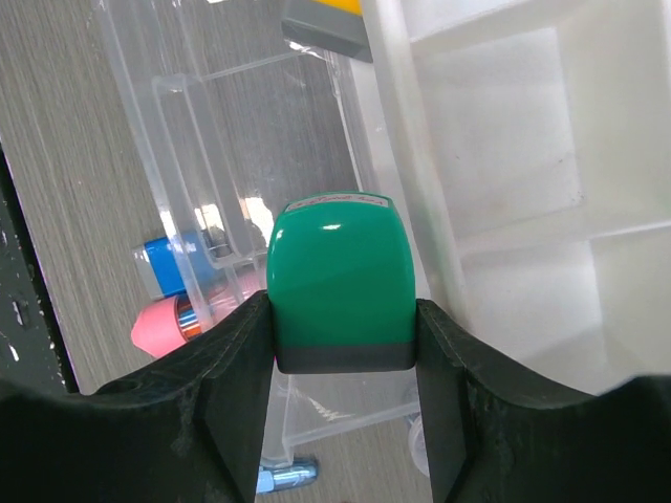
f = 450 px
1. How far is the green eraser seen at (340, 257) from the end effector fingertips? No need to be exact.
3 cm.
